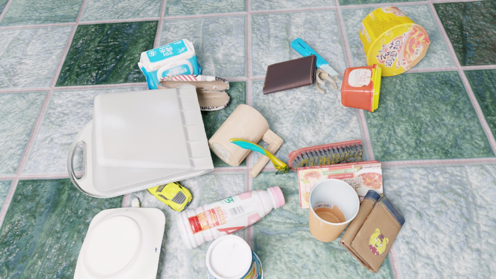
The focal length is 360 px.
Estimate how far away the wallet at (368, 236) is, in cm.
61.7
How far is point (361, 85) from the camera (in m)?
0.743
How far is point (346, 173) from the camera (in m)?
0.653
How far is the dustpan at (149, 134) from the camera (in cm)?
72.9
